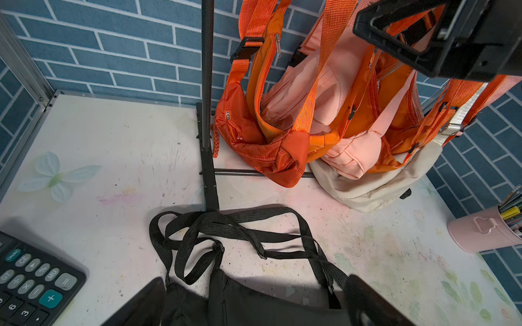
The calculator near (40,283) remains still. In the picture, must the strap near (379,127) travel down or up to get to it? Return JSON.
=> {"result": "down"}
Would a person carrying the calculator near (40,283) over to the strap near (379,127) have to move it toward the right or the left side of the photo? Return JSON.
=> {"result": "right"}
